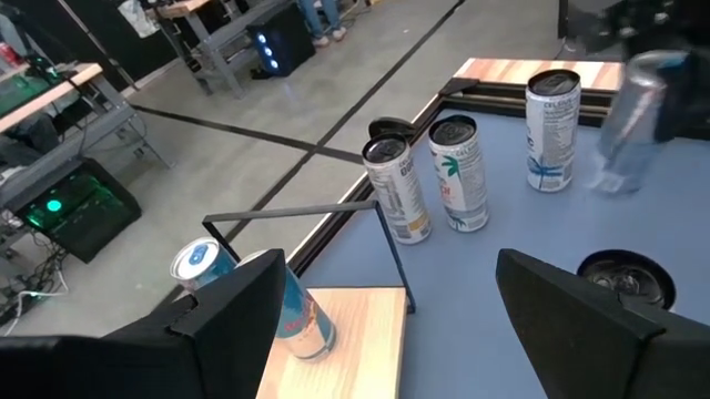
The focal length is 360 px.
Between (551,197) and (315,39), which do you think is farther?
(315,39)

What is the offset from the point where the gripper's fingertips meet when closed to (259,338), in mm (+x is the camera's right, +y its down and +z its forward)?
(-34, 13, -24)

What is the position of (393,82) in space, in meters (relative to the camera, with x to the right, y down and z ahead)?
(0.265, -0.927, 2.752)

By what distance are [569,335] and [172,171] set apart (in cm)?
316.2

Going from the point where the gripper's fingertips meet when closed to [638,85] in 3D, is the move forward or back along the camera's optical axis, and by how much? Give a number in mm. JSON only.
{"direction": "forward", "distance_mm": 169}

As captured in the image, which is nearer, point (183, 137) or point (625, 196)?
point (625, 196)

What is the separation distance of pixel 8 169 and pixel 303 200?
75.75 inches

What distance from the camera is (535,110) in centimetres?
41.4

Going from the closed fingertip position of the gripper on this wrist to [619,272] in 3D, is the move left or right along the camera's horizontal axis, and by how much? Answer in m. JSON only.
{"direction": "right", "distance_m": 0.166}

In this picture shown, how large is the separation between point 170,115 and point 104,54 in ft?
3.12

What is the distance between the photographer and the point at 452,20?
130.58 inches

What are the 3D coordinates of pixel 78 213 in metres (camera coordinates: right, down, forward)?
(-1.762, 0.063, 2.236)

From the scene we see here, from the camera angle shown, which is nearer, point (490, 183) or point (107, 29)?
point (490, 183)

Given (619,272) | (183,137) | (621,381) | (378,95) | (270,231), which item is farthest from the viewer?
(183,137)

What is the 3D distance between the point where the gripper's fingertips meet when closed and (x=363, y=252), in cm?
42.0

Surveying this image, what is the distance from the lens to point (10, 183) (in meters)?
2.06

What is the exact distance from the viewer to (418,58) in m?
2.92

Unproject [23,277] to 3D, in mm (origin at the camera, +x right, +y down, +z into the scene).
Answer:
(-2187, 485, 2324)

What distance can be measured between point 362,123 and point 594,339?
8.073ft

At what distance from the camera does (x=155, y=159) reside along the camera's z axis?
3093 millimetres

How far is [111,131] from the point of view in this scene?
239.0cm

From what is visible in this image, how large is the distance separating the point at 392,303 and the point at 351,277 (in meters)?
0.11

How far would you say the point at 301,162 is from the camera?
2.35 metres

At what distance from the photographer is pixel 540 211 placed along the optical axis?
1.573 feet

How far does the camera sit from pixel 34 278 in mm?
2285

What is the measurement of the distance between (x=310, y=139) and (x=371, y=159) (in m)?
2.17

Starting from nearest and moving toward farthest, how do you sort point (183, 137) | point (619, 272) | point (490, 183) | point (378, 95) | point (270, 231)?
point (619, 272), point (490, 183), point (270, 231), point (378, 95), point (183, 137)
